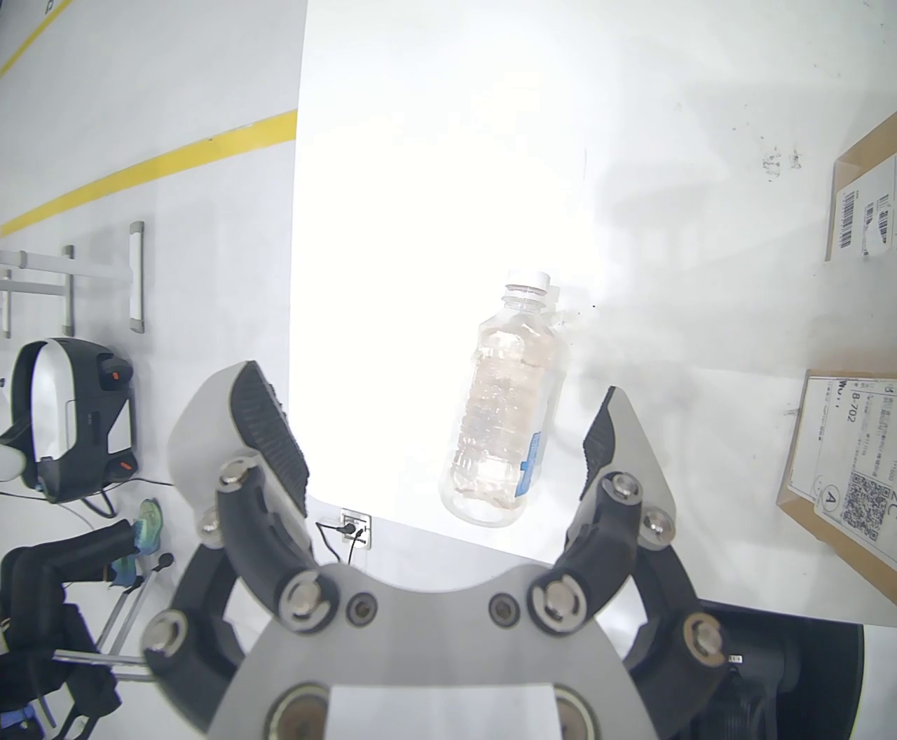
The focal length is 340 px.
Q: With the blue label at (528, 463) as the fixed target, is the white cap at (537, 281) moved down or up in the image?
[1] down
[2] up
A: [1]
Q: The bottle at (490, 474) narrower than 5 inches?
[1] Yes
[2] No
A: [1]
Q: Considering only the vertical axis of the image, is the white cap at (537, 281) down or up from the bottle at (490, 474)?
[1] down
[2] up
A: [2]
